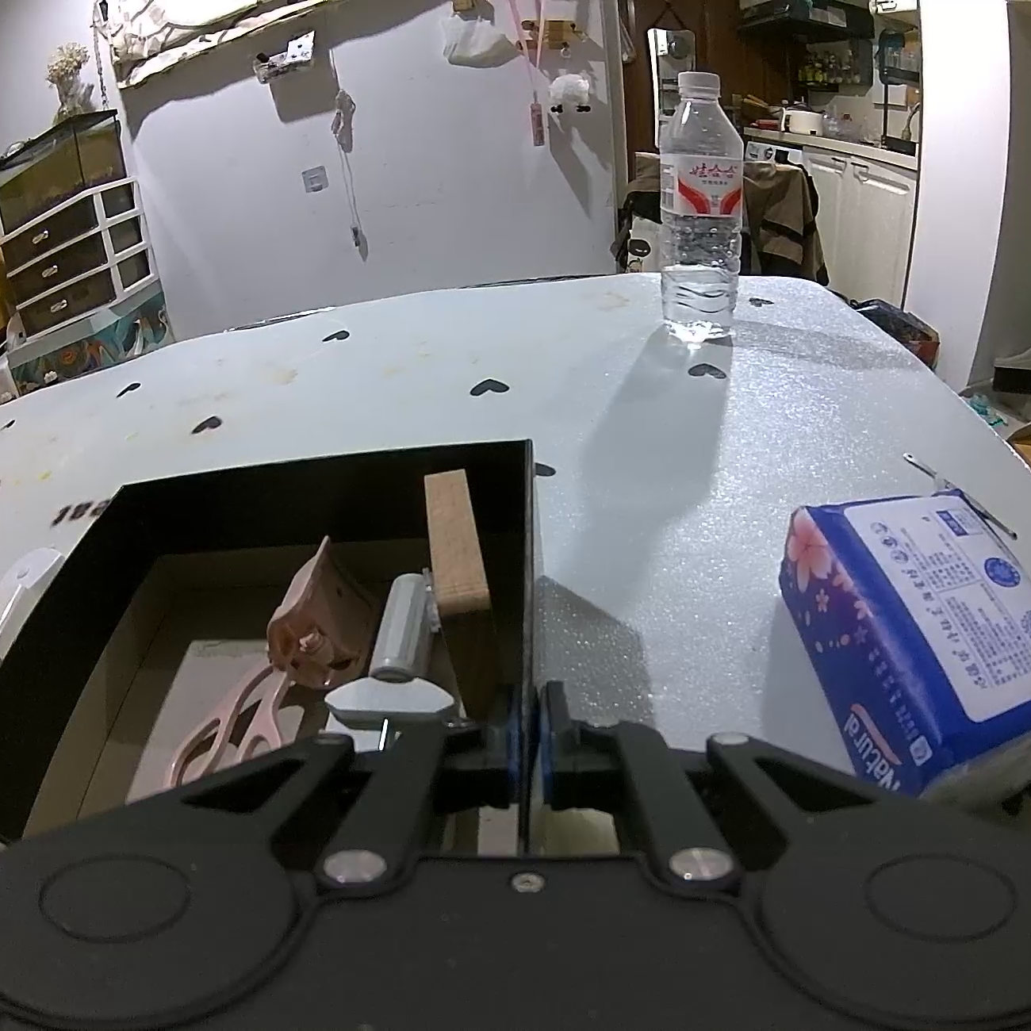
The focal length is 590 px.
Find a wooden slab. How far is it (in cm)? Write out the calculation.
Position in the image: (458, 548)
Edges: (436, 600), (488, 590)
Span in the image = sqrt((488 - 436)^2 + (600 - 590)^2) = 53 px
True span: about 1.5 cm
Depth = focal length * true span / span in the image = 590 * 1.5 / 53 = 16.7 cm
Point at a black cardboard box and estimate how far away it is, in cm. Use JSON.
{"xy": [45, 714], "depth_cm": 16.4}
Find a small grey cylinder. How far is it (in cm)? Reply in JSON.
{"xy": [402, 627], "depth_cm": 20.6}
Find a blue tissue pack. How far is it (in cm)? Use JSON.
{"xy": [933, 635], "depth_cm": 14.9}
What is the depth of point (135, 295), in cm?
105.3
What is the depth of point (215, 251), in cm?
113.2
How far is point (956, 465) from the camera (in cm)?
29.8
